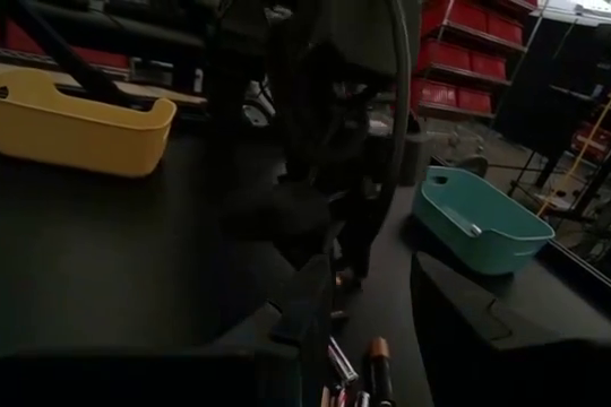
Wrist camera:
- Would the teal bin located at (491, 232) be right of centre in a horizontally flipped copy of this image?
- No
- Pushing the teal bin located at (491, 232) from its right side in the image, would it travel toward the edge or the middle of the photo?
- The middle
